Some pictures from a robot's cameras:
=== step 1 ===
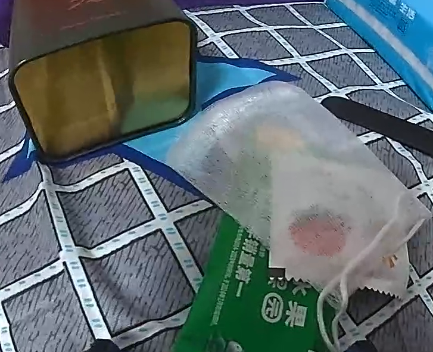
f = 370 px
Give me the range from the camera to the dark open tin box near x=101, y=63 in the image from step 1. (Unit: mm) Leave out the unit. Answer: 142
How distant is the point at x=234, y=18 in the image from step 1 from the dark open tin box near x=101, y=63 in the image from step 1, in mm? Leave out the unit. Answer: 150
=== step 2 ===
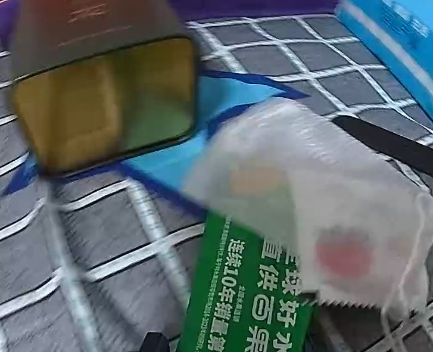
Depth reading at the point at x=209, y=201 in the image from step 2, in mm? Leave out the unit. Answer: 149
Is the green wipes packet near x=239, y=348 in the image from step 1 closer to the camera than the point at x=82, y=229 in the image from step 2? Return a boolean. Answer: True
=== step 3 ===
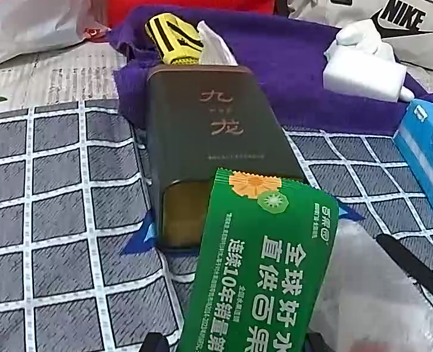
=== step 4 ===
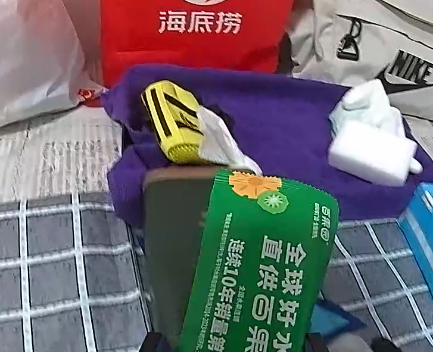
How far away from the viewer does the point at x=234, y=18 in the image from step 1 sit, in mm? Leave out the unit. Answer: 259
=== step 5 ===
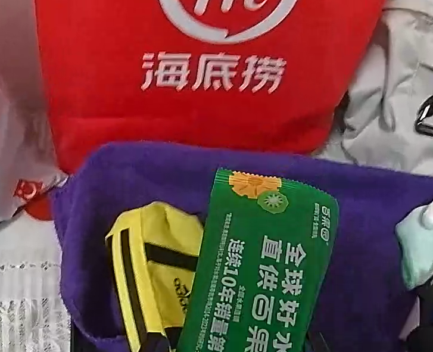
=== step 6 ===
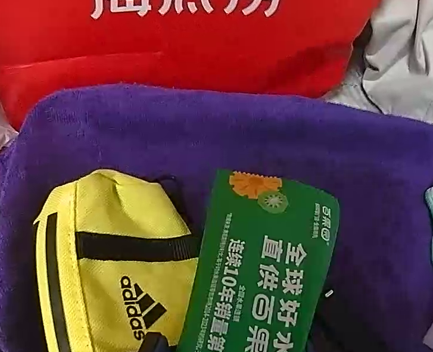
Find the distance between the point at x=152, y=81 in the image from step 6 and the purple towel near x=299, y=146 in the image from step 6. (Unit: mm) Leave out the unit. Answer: 95
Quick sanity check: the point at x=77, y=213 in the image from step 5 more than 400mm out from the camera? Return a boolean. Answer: False
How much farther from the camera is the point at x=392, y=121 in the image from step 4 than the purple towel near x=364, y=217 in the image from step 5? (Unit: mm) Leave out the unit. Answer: 98
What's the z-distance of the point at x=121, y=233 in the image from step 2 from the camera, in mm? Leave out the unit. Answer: 148
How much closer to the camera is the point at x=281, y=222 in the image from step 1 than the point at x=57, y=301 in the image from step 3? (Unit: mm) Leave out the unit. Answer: 44
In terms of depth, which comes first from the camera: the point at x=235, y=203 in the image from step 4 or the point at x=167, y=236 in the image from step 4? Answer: point at x=235, y=203 in the image from step 4
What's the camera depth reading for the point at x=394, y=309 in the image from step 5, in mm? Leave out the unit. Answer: 228
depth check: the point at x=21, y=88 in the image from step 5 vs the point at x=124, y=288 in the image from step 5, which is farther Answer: point at x=21, y=88 in the image from step 5
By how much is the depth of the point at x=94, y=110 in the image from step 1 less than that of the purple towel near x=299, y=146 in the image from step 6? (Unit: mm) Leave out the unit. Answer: 59
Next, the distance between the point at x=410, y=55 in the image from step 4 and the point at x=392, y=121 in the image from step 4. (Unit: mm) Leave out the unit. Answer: 170
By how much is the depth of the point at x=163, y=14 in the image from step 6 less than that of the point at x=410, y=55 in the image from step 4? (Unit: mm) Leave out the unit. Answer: 299
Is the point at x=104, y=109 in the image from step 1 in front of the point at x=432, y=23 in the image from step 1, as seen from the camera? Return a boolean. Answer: True
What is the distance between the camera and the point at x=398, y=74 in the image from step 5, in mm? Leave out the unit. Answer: 297
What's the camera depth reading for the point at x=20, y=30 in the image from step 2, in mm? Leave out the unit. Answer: 150
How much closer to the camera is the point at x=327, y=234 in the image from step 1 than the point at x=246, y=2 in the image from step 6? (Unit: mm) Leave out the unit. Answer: 42
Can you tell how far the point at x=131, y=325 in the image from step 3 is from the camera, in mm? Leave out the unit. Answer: 177
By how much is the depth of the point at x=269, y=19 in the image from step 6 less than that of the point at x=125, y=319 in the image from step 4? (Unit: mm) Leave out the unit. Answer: 30
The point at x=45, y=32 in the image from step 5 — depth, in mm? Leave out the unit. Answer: 194
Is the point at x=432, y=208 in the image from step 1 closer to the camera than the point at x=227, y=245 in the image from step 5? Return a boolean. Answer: False
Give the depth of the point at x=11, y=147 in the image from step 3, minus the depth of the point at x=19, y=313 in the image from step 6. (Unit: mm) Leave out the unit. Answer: 134
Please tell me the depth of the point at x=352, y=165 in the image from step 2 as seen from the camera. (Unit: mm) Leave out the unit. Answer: 165
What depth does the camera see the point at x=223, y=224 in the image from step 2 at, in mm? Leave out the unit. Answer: 138
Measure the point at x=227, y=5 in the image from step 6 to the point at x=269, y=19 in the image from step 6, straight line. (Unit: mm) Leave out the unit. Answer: 26
